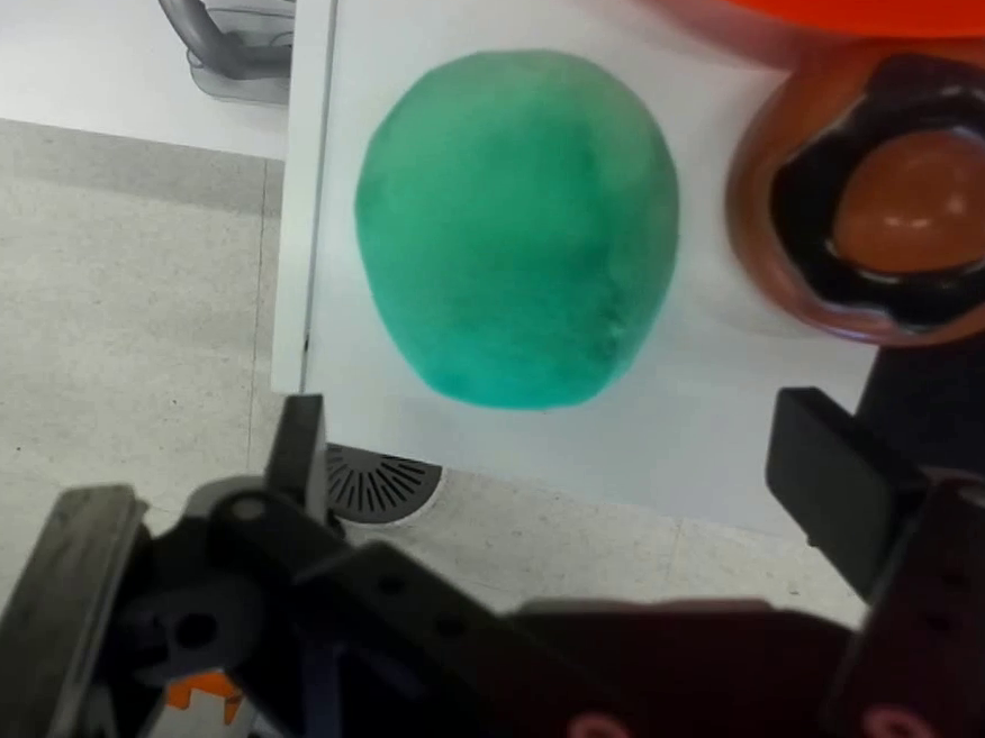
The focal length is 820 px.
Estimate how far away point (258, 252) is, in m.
1.092
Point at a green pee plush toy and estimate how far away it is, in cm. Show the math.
Pixel: (517, 197)
Opposite edges: (516, 52), (516, 408)
Size in the image = 408 - 52 = 356 px
True size ~ 6.5 cm
Distance = focal length * true size / size in the image = 820 * 6.5 / 356 = 15.0 cm
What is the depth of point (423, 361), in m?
0.160
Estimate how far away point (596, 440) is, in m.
0.206
